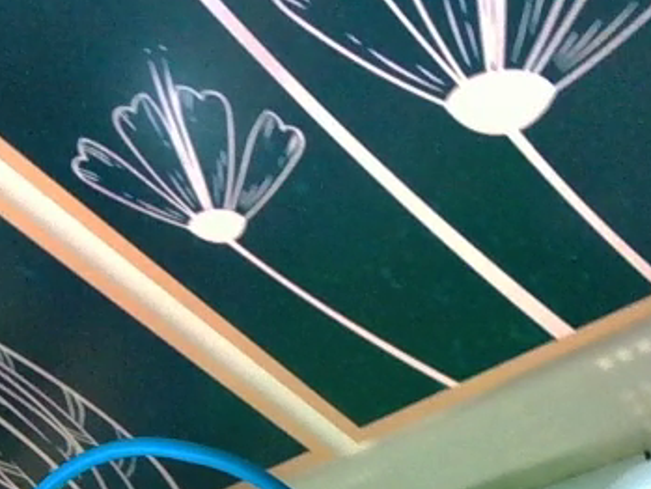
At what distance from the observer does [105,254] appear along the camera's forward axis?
39.5cm

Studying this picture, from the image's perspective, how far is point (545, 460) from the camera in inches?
17.61

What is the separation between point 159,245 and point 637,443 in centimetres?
29.8

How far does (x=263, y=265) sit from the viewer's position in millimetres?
386

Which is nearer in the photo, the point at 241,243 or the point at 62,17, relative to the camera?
the point at 62,17

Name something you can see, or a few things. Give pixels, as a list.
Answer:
- blue cable (150, 448)

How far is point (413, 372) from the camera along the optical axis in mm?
421

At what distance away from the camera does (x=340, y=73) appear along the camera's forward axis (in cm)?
31.5

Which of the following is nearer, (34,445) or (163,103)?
(163,103)

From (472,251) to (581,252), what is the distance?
5.1cm

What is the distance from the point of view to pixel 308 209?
1.180 ft

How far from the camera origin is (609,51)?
0.29 metres

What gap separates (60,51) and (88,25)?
0.066ft

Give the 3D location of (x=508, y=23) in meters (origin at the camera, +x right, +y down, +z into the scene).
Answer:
(0.071, -0.086, 0.293)

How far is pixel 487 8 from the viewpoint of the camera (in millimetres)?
290

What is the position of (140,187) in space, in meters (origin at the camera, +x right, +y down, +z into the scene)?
(-0.091, -0.028, 0.364)

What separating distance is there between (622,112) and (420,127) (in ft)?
0.27

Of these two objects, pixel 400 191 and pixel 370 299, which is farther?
pixel 370 299
